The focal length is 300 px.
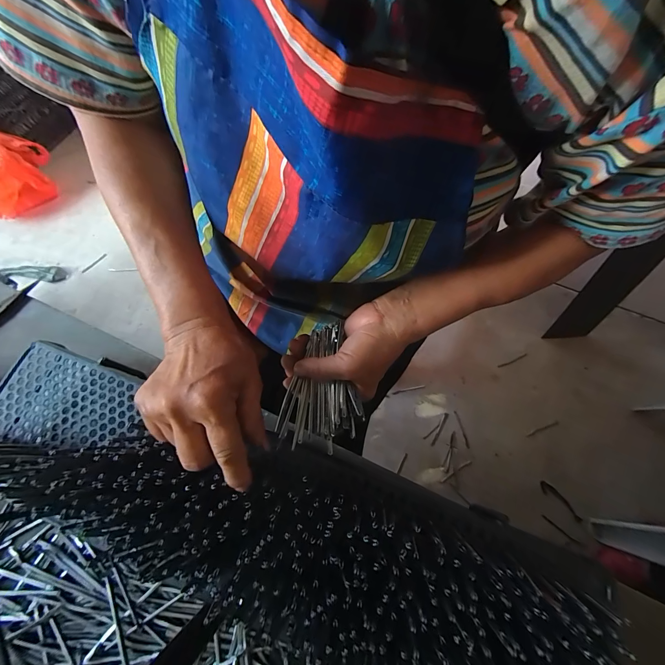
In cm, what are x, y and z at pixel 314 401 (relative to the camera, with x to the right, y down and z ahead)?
(-1.7, 6.7, 29.6)

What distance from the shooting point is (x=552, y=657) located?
0.662 ft

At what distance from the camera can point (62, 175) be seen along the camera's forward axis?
50.15 inches

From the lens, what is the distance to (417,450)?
85.4 centimetres

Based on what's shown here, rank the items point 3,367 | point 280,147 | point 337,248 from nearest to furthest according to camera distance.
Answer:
point 280,147, point 337,248, point 3,367

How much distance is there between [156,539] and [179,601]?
139 mm

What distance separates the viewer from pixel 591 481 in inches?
32.68

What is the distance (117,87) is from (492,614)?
1.506ft

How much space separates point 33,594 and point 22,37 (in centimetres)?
48.7

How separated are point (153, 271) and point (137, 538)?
210 millimetres

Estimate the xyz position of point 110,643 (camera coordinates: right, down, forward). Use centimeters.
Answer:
(-21.6, 30.3, 29.5)

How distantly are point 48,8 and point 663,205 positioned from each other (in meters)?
0.42

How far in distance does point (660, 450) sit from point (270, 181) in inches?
53.65

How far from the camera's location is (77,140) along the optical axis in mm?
1363

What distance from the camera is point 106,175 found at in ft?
0.84

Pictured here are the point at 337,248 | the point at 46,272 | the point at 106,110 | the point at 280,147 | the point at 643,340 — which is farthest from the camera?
the point at 46,272

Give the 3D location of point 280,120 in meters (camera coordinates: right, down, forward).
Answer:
(-0.028, -0.113, 0.161)

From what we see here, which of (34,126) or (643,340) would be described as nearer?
(643,340)

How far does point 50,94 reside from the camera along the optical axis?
220mm

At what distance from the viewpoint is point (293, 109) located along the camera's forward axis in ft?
0.50

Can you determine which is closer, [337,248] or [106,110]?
[337,248]

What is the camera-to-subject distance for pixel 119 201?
257mm

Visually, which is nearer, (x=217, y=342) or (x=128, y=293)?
(x=217, y=342)
